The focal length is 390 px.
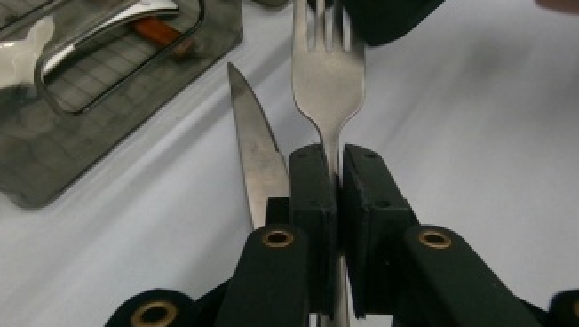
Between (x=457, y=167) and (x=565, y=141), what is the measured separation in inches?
2.51

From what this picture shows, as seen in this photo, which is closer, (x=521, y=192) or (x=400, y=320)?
(x=400, y=320)

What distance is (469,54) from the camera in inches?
9.11

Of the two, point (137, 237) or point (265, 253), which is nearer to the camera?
point (265, 253)

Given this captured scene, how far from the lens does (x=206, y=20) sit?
19.8 cm

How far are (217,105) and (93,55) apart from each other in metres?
0.09

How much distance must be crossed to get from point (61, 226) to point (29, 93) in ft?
0.20

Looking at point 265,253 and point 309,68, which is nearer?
point 265,253

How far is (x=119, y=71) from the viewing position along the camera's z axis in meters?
0.22

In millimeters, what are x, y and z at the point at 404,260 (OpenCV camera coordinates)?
(21, 17, 69)

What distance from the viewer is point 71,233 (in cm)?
16.6

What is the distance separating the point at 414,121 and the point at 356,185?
5.15 inches

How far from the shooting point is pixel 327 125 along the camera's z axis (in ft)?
0.40

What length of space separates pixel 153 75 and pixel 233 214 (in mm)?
78

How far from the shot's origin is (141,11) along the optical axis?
0.23 meters

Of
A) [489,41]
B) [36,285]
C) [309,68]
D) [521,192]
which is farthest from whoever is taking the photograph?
[489,41]

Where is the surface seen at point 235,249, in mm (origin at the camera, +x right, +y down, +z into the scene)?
(-23, 36, 164)

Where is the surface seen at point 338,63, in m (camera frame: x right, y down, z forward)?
(0.017, -0.035, 0.134)

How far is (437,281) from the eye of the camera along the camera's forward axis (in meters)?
0.06

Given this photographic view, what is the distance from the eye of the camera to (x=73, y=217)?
0.17 m

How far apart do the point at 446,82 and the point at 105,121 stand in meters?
0.18

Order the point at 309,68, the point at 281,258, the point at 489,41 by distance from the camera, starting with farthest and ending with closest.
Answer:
the point at 489,41
the point at 309,68
the point at 281,258

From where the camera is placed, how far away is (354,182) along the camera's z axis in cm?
8.7
